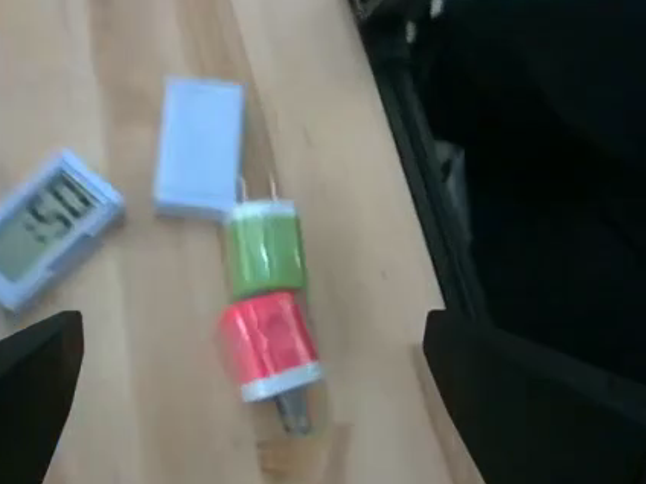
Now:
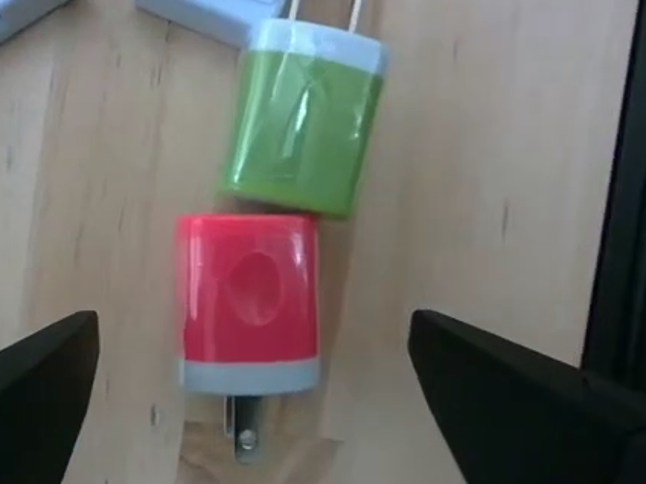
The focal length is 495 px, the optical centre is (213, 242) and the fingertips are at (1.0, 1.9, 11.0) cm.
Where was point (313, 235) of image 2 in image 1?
[294, 300]
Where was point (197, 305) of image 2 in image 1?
[251, 347]
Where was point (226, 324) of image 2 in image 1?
[270, 353]
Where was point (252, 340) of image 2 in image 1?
[285, 357]
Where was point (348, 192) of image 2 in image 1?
[302, 274]
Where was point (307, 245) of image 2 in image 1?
[294, 304]
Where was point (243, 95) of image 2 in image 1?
[235, 242]
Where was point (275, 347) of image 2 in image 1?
[298, 357]
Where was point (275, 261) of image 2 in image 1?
[282, 314]
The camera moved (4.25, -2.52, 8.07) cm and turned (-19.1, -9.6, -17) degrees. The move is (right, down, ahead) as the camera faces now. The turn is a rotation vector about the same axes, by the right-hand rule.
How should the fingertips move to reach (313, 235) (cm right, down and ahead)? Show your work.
Match in image 1: (294, 300)
Lens distortion: small
Corrected for the turn = (294, 300) rotated by (19.1, 9.6, 17) degrees = (386, 170)
Shift in x = 386 - 313 = 73 px
Pixels from centre = 386 - 213 = 173 px
Depth = (focal length * move right - pixels from centre * move ahead) / shift = (495 * 4.25 - 173 * 8.07) / 73 = (2103.75 - 1396.11) / 73 = 707.64 / 73 = 9.7 cm
Right of the camera = (x - centre x) * depth / focal length = (313 - 213) * 9.7 / 495 = 2.0 cm
Down from the camera = (y - centre y) * depth / focal length = (235 - 242) * 9.7 / 495 = -0.1 cm
Offset = (right, down, depth) - fingertips = (2.0, -0.1, 9.7) - (1.0, 1.9, 11.0) = (1.0, -2.0, -1.3) cm
Between the fingers? no
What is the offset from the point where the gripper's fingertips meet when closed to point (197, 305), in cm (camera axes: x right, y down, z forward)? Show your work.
Match in image 1: (251, 347)
Lens distortion: small
Corrected for the turn = (251, 347) rotated by (19.1, 9.6, 17) degrees = (326, 202)
Shift in x = 326 - 197 = 129 px
Pixels from centre = 326 - 213 = 113 px
Depth = (focal length * move right - pixels from centre * move ahead) / shift = (495 * 4.25 - 113 * 8.07) / 129 = (2103.75 - 911.91) / 129 = 1191.84 / 129 = 9.2 cm
Right of the camera = (x - centre x) * depth / focal length = (197 - 213) * 9.2 / 495 = -0.3 cm
Down from the camera = (y - centre y) * depth / focal length = (305 - 242) * 9.2 / 495 = 1.2 cm
Offset = (right, down, depth) - fingertips = (-0.3, 1.2, 9.2) - (1.0, 1.9, 11.0) = (-1.3, -0.7, -1.8) cm
Between the fingers? maybe
